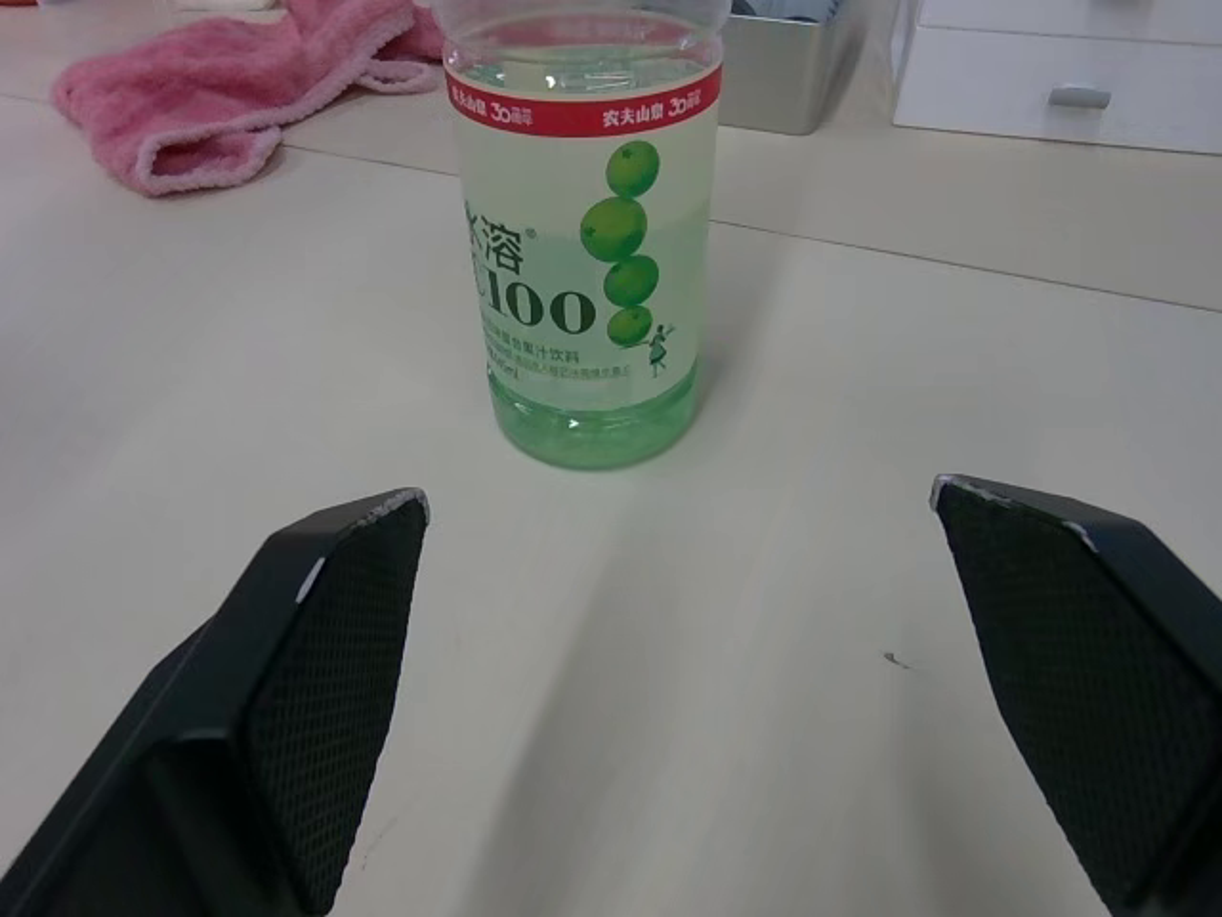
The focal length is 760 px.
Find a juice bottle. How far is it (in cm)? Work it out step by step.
Pixel: (583, 249)
Edges: (468, 234), (707, 234)
Size in the image = 707 - 468 = 239 px
True size ≈ 5.7 cm
Distance = focal length * true size / size in the image = 760 * 5.7 / 239 = 18.1 cm
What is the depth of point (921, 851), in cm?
13.7
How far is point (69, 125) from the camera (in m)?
0.39
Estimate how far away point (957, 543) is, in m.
0.10
